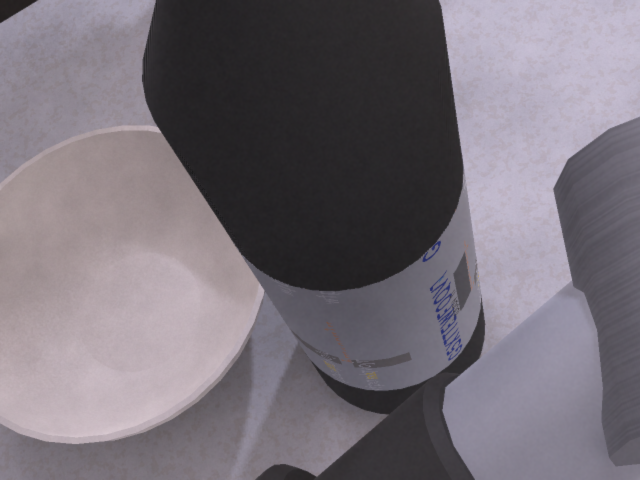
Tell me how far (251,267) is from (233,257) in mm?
155

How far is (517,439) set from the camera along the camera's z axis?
23.7 cm

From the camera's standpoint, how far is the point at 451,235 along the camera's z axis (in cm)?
33.6

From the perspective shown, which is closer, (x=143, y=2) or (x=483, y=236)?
(x=483, y=236)

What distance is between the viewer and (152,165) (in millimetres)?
513

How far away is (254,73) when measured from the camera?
0.239 metres

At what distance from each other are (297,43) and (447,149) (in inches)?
3.06

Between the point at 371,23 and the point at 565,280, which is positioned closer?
the point at 371,23

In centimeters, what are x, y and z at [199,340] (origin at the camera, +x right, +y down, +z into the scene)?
(-6.1, 5.1, 49.4)

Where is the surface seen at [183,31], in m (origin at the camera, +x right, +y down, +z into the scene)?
(-0.034, -0.052, 0.242)

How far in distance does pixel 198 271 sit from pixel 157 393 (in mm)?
69

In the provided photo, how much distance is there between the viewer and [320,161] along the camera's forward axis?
0.833 ft

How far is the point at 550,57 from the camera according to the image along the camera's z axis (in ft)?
1.741

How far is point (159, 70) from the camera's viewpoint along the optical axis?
261 millimetres

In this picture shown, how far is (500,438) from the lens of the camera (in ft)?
0.787

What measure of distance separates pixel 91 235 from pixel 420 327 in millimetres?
227

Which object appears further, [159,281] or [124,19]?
[124,19]
